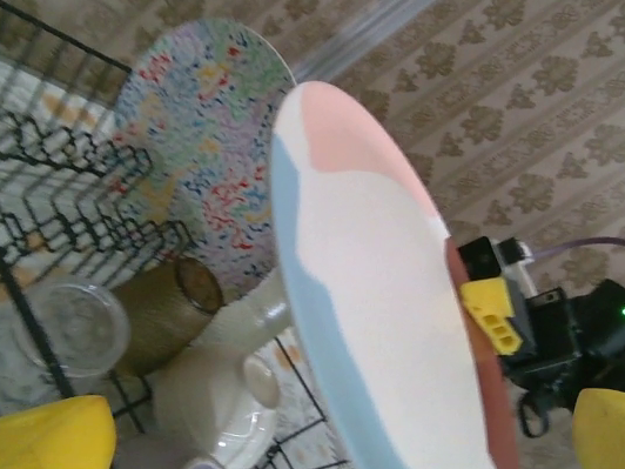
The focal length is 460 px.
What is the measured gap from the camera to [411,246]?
27.7 cm

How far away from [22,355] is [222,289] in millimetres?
198

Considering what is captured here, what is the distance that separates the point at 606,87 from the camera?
70.0 cm

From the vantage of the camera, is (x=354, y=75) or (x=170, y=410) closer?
(x=170, y=410)

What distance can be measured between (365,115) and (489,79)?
0.581m

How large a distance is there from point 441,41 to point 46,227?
68.1cm

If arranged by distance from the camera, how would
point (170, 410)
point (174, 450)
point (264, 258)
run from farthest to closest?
point (264, 258) > point (170, 410) > point (174, 450)

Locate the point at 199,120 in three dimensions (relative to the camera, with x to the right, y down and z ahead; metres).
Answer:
(-0.102, -0.102, 0.418)

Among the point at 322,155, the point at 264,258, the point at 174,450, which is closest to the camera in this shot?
the point at 322,155

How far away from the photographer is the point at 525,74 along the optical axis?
0.742 meters

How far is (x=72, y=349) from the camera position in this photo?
226 mm

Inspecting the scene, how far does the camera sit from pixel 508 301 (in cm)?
32.6

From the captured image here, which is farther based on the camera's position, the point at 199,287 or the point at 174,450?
the point at 199,287

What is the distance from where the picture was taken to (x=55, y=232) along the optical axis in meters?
0.407

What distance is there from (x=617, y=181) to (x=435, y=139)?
11.40 inches

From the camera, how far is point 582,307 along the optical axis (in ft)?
1.322

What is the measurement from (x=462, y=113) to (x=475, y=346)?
0.564 meters

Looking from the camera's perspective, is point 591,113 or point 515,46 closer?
point 591,113

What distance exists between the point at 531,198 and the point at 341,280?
2.133 feet

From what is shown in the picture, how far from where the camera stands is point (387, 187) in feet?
0.914

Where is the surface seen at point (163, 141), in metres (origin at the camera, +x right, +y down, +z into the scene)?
(-0.141, -0.088, 0.444)

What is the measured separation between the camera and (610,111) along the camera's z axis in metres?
0.696

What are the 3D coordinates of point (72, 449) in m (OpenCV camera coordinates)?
(-0.043, 0.039, 0.083)
